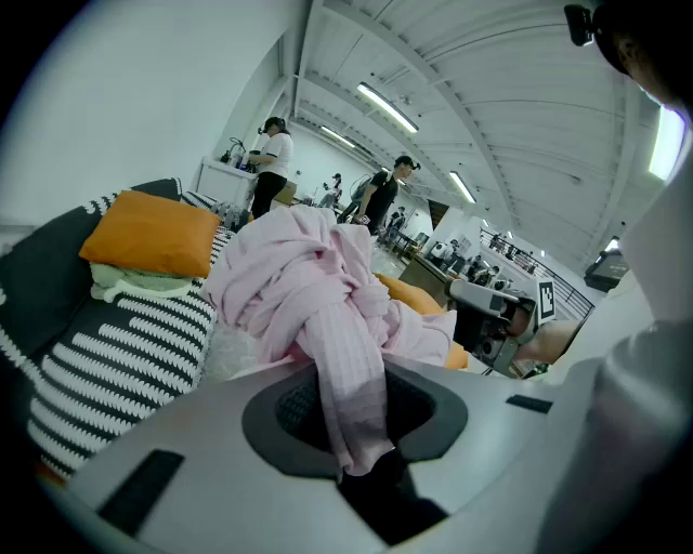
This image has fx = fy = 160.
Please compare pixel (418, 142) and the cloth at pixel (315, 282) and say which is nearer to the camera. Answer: the cloth at pixel (315, 282)
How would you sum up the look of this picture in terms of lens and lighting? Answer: Wide fisheye view, dark corners, bright overhead lights, slightly soft
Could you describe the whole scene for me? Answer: A bunched-up pale pink cloth is held up close in front of the camera, with a black-and-white striped seat and an orange cushion to the left. Behind it is a large white room with a beamed ceiling, where several people are standing or moving around near tables and equipment. Part of a person and another handheld device can be seen on the right.
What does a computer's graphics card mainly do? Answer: It processes and renders the images shown on the screen.
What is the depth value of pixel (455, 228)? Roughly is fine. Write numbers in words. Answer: three hundred ninety-three centimetres
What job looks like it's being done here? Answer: Someone seems to be picking up or handling a crumpled piece of fabric with grippers.
